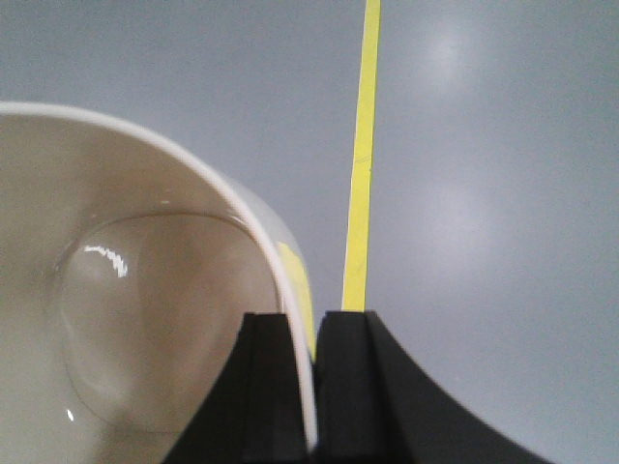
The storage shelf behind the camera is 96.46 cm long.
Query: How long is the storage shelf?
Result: 96.46 cm
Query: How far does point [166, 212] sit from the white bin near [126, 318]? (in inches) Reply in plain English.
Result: Around 1.9 inches, point to point.
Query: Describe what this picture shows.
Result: A pale, round, open container is seen from above beside dark gripper fingers, over a shiny grey floor with a yellow stripe.
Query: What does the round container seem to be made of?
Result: It seems to be made of plastic.
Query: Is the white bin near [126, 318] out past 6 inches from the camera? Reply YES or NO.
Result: YES
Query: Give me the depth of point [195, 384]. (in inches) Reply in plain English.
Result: 7.7 inches or so.
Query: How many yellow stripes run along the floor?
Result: One
